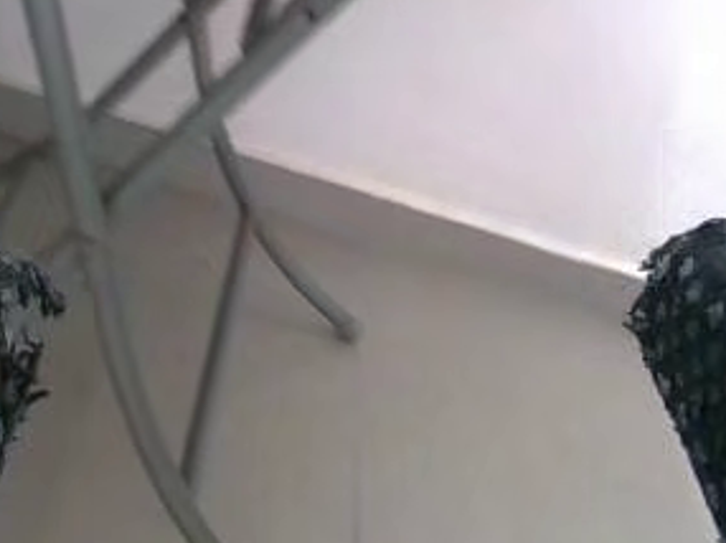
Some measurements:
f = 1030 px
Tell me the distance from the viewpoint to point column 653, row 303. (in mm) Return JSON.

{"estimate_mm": 103}

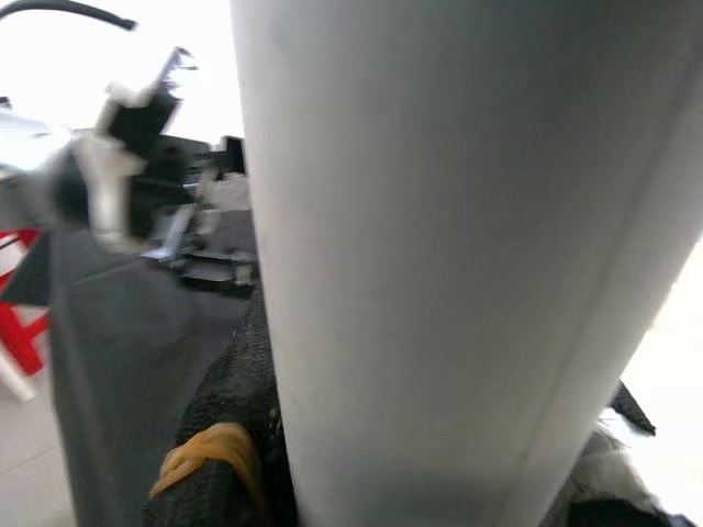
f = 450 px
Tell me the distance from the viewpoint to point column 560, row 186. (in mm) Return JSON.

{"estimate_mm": 41}

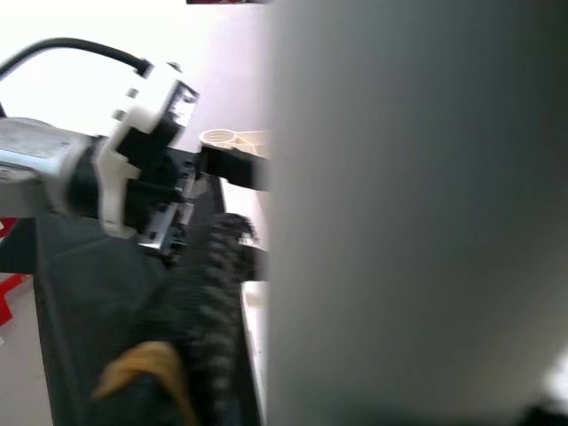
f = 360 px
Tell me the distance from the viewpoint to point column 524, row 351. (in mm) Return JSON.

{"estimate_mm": 63}

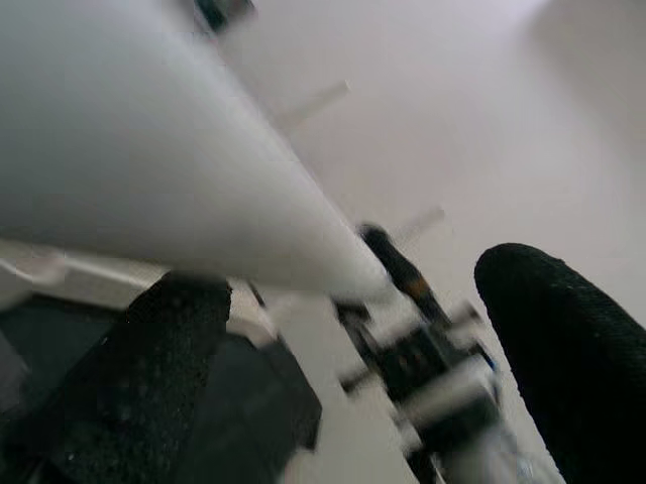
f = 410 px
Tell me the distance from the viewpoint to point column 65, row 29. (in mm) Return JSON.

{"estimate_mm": 51}

